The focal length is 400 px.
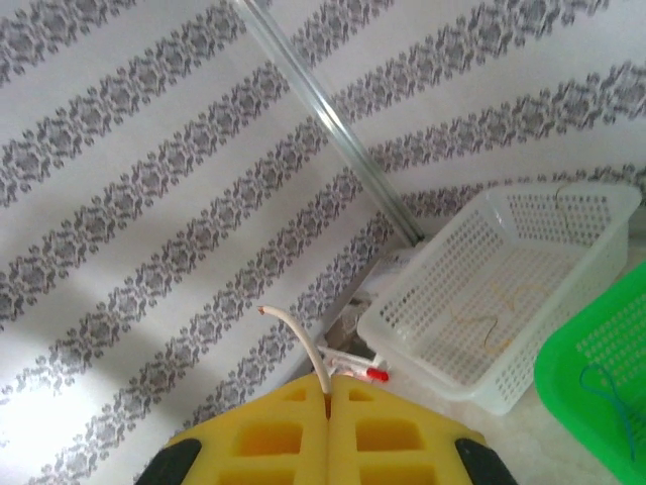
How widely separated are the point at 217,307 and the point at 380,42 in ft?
1.810

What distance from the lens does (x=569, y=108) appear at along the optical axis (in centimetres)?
51.0

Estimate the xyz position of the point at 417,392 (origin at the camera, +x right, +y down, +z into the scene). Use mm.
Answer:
(139, 215, 584)

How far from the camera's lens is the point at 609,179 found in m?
0.541

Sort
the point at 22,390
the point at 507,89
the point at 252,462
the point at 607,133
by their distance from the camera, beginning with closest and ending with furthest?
the point at 252,462 → the point at 607,133 → the point at 507,89 → the point at 22,390

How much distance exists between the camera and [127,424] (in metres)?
0.698

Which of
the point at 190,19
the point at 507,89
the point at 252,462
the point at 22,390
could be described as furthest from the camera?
the point at 190,19

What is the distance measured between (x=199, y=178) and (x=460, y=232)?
1.578 feet

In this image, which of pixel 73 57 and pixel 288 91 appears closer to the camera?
pixel 73 57

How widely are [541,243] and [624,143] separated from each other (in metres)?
0.189

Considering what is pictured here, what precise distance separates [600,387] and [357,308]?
449mm

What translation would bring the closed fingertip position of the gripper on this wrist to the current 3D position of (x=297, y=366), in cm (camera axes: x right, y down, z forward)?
(-5.6, 22.0, 75.6)

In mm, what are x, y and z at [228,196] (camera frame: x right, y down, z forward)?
(-183, -97, 768)

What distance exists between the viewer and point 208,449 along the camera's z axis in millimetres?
61

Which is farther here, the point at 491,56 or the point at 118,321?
the point at 118,321

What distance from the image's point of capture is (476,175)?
2.313 ft

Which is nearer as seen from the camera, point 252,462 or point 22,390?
point 252,462

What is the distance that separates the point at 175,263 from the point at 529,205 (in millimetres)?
613

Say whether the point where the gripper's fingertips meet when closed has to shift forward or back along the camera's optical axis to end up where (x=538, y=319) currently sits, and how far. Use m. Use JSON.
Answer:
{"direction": "forward", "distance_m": 0.322}

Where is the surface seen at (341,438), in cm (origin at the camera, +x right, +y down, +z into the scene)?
(0.3, 3.1, 6.4)

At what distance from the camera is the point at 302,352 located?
0.858 metres

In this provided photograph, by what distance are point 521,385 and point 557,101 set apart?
1.192 feet

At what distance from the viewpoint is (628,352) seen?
39.4cm

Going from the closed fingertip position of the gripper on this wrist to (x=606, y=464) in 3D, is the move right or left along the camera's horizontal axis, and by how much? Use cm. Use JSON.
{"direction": "right", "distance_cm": 21.2}

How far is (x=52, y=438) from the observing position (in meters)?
0.646

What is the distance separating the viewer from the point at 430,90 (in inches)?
25.23

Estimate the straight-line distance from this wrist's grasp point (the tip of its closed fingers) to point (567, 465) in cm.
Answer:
42.8
